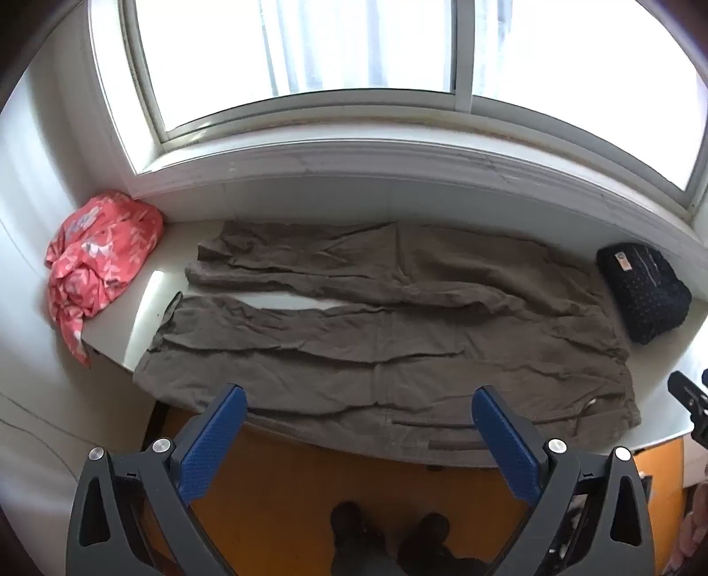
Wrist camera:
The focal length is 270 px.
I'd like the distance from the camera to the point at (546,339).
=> 34.6 cm.
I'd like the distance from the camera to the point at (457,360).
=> 34.8 cm.
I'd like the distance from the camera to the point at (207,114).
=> 49.0 cm.
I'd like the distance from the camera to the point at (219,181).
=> 48.3 cm.
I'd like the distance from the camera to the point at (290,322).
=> 40.7 cm.
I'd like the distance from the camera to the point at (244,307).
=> 42.9 cm.
